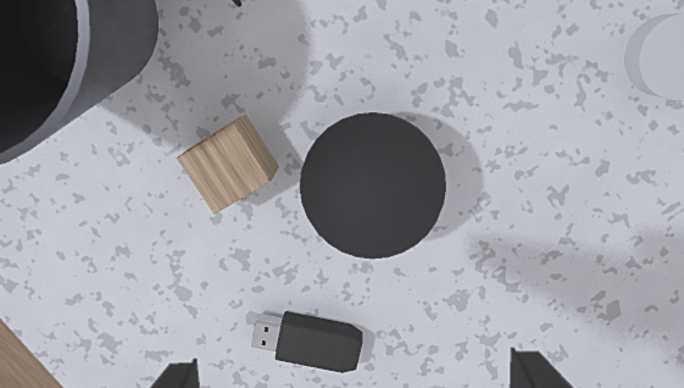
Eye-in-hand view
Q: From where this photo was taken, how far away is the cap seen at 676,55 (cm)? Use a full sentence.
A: The distance between the lens and the cap seen at 676,55 is 23 centimetres.
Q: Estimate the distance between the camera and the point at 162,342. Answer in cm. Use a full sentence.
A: The point at 162,342 sits 29 centimetres from the camera.
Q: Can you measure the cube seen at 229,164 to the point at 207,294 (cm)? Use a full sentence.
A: The cube seen at 229,164 and the point at 207,294 are 8 centimetres apart.
